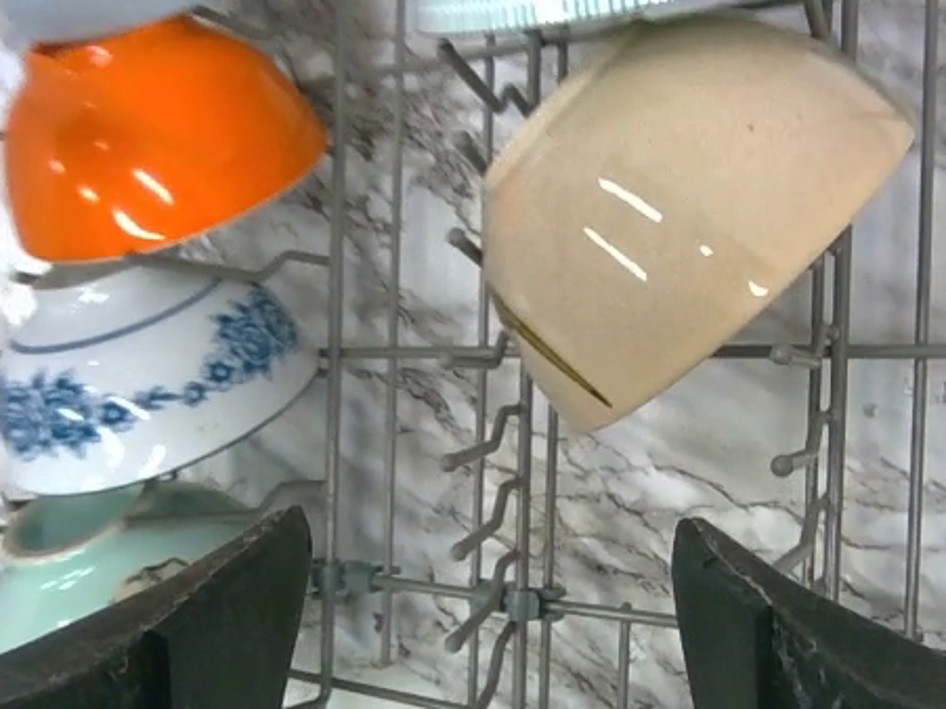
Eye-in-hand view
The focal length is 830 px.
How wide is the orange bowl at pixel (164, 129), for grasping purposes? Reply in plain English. The orange bowl at pixel (164, 129) has a width of 7 centimeters.
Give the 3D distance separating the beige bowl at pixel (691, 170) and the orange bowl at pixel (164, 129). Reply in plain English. Going straight from the beige bowl at pixel (691, 170) to the orange bowl at pixel (164, 129) covers 18 centimeters.
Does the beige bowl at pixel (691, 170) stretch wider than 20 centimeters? No
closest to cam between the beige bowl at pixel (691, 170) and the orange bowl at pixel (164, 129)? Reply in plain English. When the beige bowl at pixel (691, 170) and the orange bowl at pixel (164, 129) are compared by distance to the camera, the closer is the beige bowl.
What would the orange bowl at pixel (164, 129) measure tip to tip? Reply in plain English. At its longest, the orange bowl at pixel (164, 129) measures roughly 10 centimeters.
